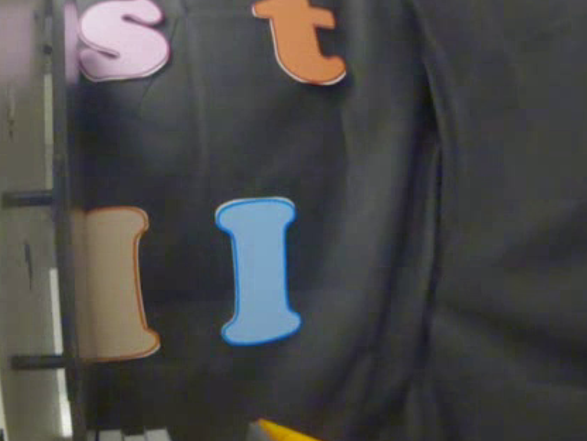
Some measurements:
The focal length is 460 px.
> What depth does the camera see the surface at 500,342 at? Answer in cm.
The distance from the camera to the surface at 500,342 is 80.2 cm.
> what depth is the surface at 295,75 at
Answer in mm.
The camera sees the surface at 295,75 at a depth of 906 mm.
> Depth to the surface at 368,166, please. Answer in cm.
Relative to the camera, the surface at 368,166 sits at a depth of 93.1 cm.
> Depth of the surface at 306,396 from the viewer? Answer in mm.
From the lens, the surface at 306,396 is about 863 mm away.
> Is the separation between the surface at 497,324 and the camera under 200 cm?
yes
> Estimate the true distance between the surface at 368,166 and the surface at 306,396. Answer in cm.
The surface at 368,166 and the surface at 306,396 are 53.5 cm apart.
